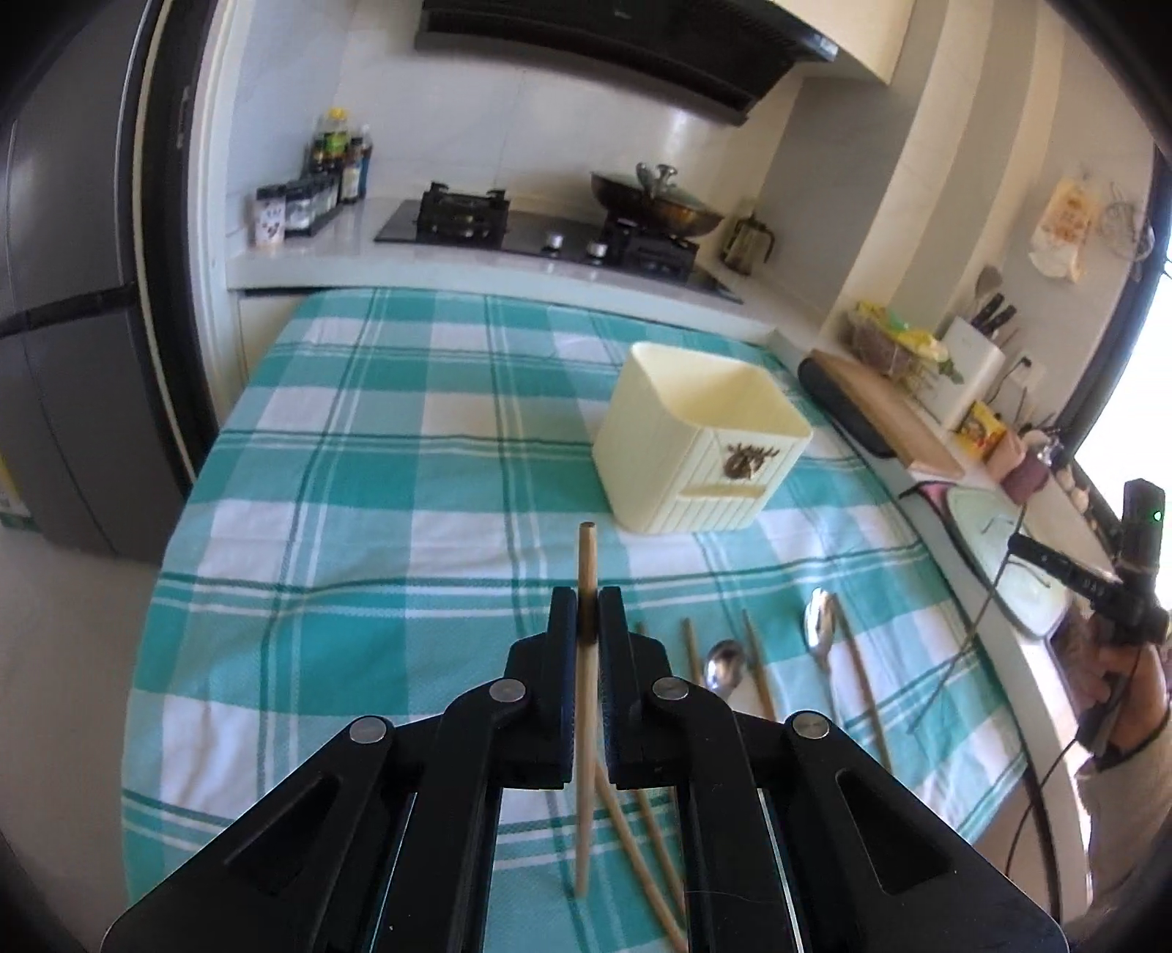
> If the goal is to get the teal checked cloth seen at x=396, y=487 nearer the photo's vertical midline, should I tap its left or right side?
Left
> If the wrist turned the camera toward the teal checked cloth seen at x=396, y=487, would it be turning right or left?
Left
